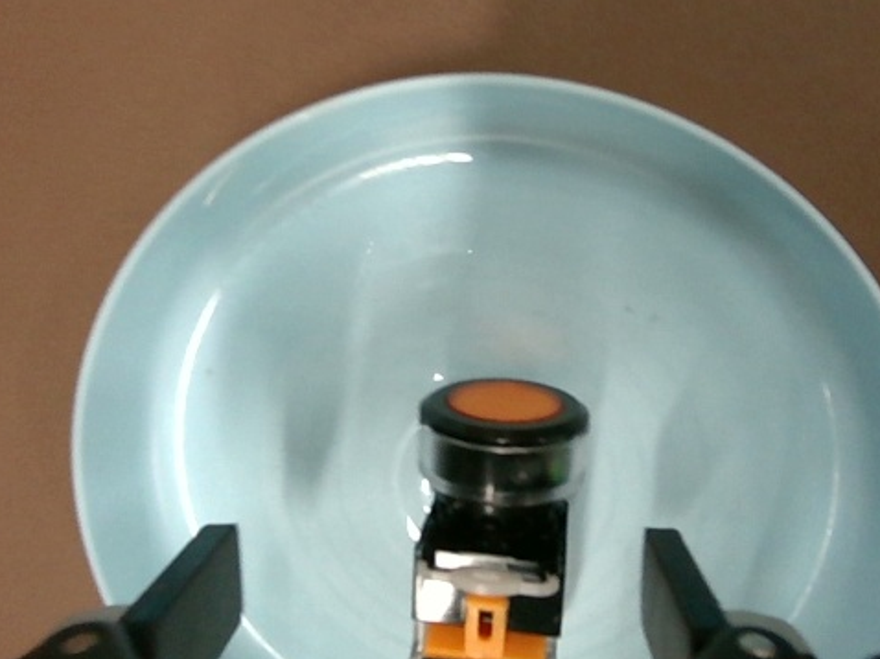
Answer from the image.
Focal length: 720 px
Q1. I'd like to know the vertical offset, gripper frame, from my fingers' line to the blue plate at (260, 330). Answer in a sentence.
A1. From the hand camera's perspective, the blue plate at (260, 330) is offset from the gripper centerline by 56 mm up.

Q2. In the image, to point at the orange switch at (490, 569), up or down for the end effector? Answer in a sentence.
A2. In the camera picture, the jaws need to travel toward the orange switch at (490, 569) by going up.

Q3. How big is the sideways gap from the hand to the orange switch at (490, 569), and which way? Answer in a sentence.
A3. The left-right offset of the orange switch at (490, 569) with respect to the end effector is 11 mm right.

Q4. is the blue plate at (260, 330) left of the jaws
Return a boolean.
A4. true

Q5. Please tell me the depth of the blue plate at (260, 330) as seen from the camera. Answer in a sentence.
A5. The estimated depth of the blue plate at (260, 330) from the camera is 160 mm.

